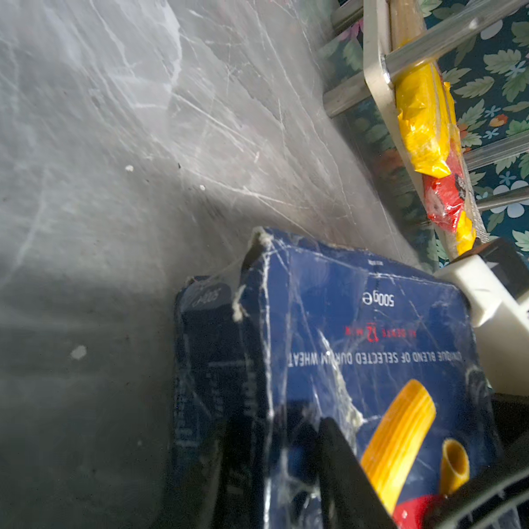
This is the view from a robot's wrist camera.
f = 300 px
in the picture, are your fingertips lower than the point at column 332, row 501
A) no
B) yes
A

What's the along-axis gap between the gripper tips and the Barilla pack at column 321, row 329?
13 millimetres

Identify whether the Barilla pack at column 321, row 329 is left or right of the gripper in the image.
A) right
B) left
A

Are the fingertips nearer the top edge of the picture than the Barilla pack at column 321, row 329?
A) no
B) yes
A

